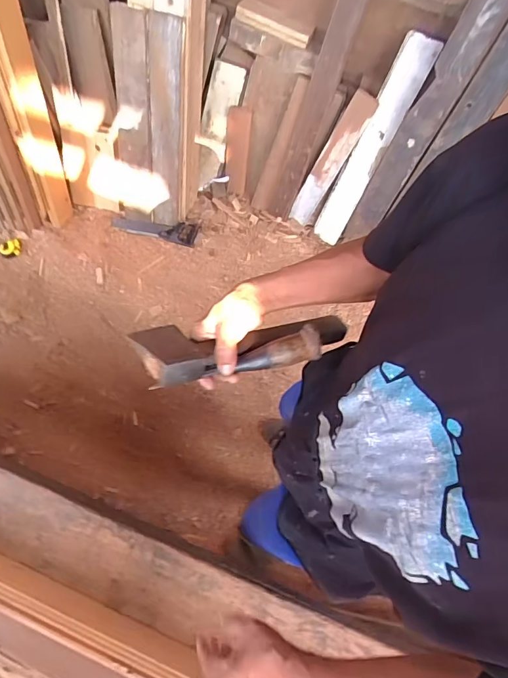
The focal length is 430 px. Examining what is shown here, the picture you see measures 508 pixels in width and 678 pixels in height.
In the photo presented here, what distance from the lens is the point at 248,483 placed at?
1374 millimetres

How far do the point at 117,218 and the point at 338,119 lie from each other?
872 millimetres

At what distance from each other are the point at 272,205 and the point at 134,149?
526 millimetres

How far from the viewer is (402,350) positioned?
316mm

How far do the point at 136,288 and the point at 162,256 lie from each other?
15.3 centimetres

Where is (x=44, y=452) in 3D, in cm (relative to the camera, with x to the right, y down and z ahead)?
(-66.8, 36.3, 135.2)

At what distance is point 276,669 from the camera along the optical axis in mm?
521

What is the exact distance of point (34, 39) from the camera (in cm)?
134.7

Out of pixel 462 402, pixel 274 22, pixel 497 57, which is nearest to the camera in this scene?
pixel 462 402

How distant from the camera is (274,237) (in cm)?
163.2

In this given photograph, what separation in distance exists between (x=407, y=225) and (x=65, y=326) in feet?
4.54

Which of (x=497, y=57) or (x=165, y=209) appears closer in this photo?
(x=497, y=57)

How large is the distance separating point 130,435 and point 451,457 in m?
1.25

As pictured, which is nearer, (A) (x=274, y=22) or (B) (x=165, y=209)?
(A) (x=274, y=22)

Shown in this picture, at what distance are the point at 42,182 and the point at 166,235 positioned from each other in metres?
0.46

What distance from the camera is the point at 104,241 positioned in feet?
5.14

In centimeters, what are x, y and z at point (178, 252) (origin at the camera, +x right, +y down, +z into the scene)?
(-27.7, -31.8, 156.4)

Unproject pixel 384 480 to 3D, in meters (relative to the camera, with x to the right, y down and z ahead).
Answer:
(0.107, 0.117, 0.352)

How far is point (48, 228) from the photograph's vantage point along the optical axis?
1.61 meters

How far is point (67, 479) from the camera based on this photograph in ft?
4.33

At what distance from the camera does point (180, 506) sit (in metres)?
1.33

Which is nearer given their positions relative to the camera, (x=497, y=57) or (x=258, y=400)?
(x=497, y=57)

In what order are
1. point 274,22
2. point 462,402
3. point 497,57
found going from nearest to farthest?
point 462,402, point 497,57, point 274,22
